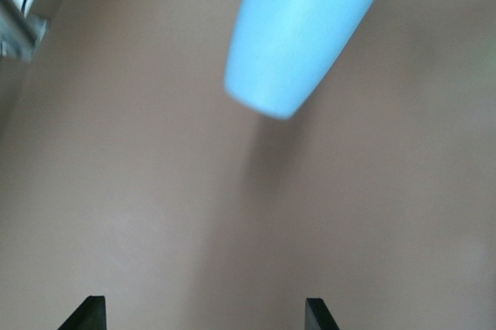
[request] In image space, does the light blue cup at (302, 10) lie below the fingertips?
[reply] No.
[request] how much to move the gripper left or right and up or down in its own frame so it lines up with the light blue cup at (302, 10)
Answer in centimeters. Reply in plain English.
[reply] The sideways and vertical offset from the gripper's axis to the light blue cup at (302, 10) is 6.0 centimeters right and 16.8 centimeters up.
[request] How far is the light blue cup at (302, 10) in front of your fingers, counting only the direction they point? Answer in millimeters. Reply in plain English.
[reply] The gripper's remaining advance to be level with the light blue cup at (302, 10) is 78 millimeters.
